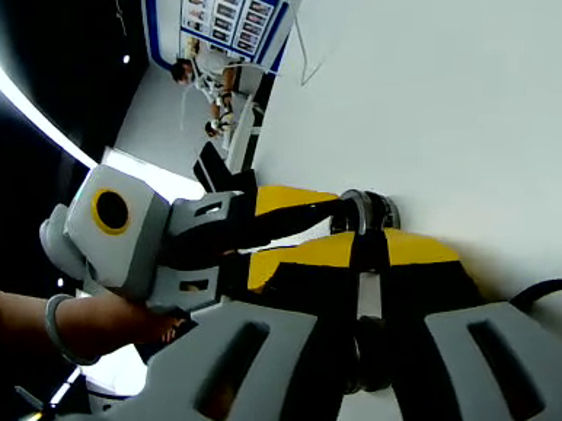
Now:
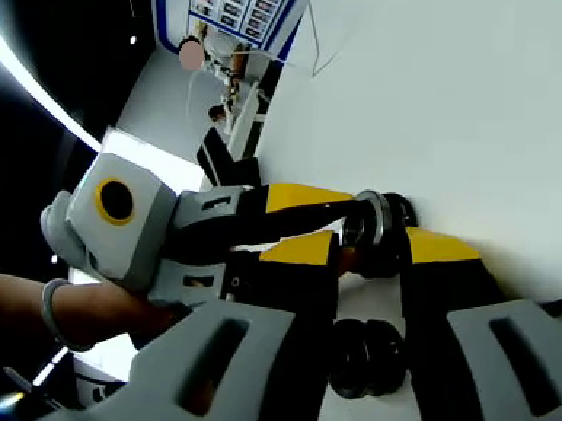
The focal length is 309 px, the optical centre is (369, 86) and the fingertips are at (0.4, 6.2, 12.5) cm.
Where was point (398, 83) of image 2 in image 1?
[380, 84]
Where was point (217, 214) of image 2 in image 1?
[209, 220]
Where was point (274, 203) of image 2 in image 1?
[262, 205]
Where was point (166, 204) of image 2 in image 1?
[160, 212]
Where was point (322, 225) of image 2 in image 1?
[310, 225]
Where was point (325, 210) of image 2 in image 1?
[311, 210]
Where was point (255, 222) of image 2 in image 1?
[248, 222]
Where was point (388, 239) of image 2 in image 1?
[373, 236]
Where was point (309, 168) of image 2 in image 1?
[301, 172]
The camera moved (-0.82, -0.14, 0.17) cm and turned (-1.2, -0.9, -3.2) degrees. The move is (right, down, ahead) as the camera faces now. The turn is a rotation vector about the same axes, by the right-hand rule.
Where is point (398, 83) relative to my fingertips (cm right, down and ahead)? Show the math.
Match in image 1: (380, 84)
Lens distortion: small
Without the rotation = (380, 84) rotated by (1.2, 0.9, 3.2) degrees = (385, 78)
Disparity in x = 385 − 398 = -13 px
Pixels from centre = 385 − 369 = 16 px
Depth = (focal length × move right − pixels from centre × move ahead) / disparity = (309 × (-0.82) − 16 × 0.17) / (-13) = (-253.38 − 2.72) / (-13) = -256.1 / (-13) = 19.7 cm
Right of the camera = (x − centre x) × depth / focal length = (398 − 369) × 19.7 / 309 = 1.8 cm
Down from the camera = (y − centre y) × depth / focal length = (83 − 86) × 19.7 / 309 = -0.2 cm
From the fingertips = (right, down, depth) − fingertips = (1.8, -0.2, 19.7) − (0.4, 6.2, 12.5) = (1.4, -6.4, 7.2) cm
Would the fingertips close on that exact spot? no
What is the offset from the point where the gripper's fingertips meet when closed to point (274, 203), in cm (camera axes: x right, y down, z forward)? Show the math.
Match in image 1: (262, 205)
Lens distortion: too large to triangulate
Estimated depth ≈ 14.4 cm
Right of the camera ≈ -4.8 cm
Down from the camera ≈ 5.9 cm
From the fingertips = (right, down, depth) − fingertips = (-4.8, 5.9, 14.4) − (0.4, 6.2, 12.5) = (-5.2, -0.3, 1.9) cm
Would the fingertips close on that exact spot? no
